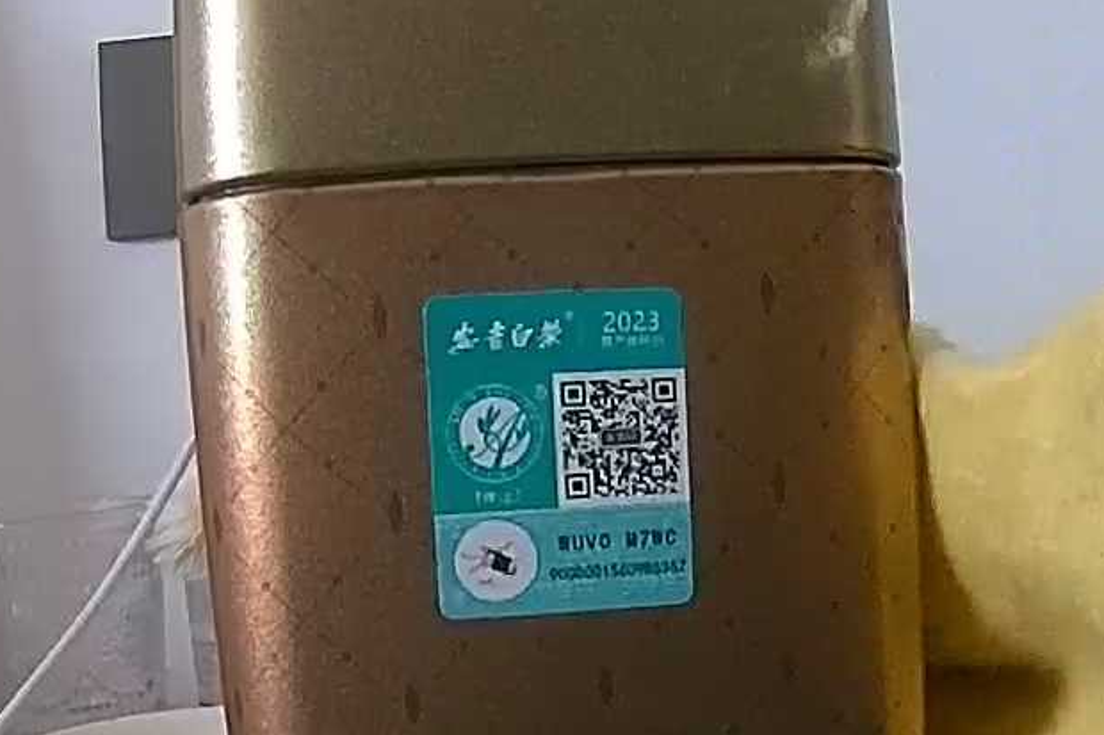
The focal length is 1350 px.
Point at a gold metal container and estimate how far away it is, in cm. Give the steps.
Location: (558, 408)
Edges: (217, 601), (918, 569)
Apparent size = √((918 − 217)² + (601 − 569)²) = 702 px
Actual size ≈ 6.1 cm
Distance from the camera = focal length × actual size ÷ apparent size = 1350 × 6.1 ÷ 702 = 11.7 cm
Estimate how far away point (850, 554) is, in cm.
11.4
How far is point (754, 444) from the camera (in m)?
0.11
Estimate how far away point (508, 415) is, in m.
0.11
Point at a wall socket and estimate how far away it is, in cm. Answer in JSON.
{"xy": [132, 70], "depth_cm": 53.1}
